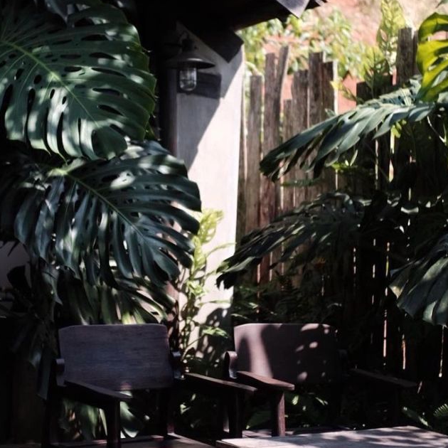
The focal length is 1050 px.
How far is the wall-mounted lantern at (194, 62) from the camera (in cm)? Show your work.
Endpoints: (187, 35), (187, 94)
Real size ≈ 32.1 cm
Size in pixels = 94 - 35 = 59 px
Distance from the camera = focal length * real size / size in pixels = 1050 * 32.1 / 59 = 571.3 cm
